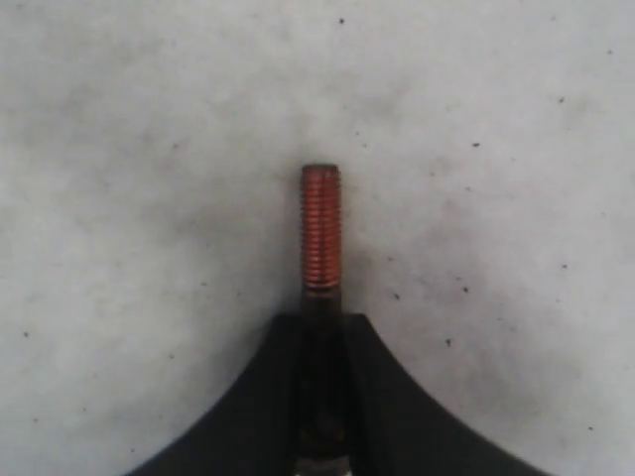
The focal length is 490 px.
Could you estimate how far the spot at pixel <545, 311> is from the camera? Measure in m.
0.136
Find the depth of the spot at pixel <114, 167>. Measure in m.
0.099
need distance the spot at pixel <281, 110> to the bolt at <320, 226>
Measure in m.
0.027
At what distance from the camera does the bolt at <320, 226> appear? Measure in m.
0.106
